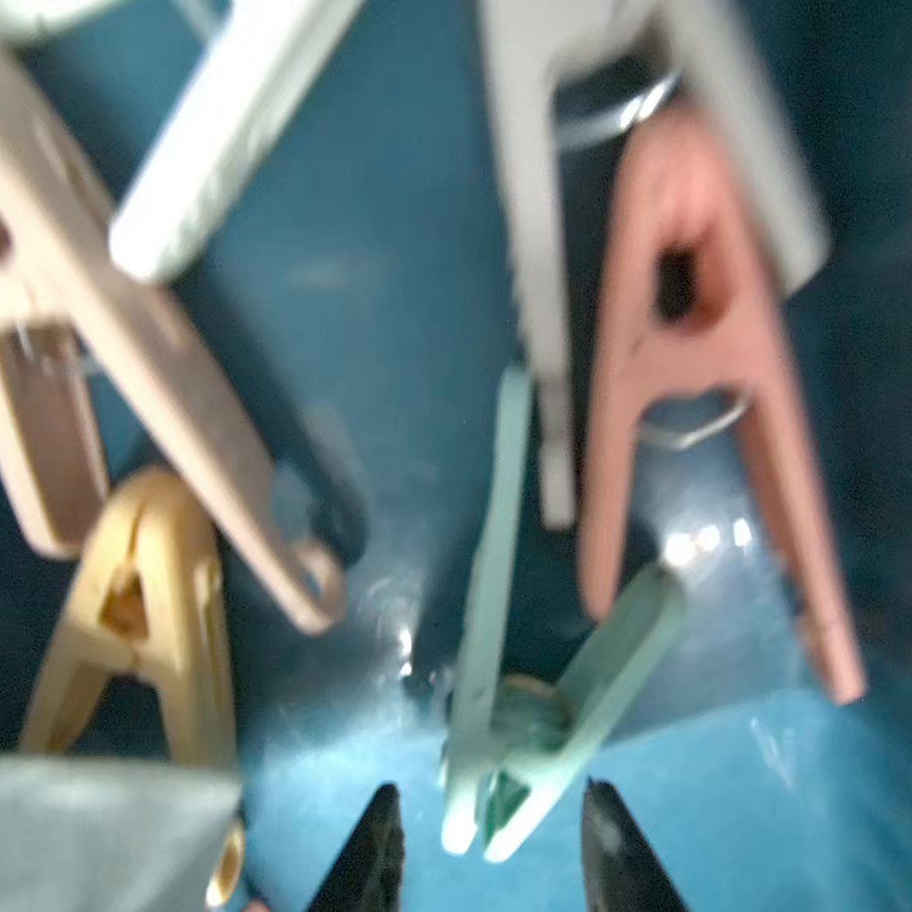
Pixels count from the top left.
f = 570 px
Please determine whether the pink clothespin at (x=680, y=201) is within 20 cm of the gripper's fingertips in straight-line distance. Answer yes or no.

Yes.

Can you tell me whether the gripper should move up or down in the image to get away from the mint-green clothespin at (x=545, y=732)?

down

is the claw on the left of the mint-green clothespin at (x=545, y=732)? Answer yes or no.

Yes.

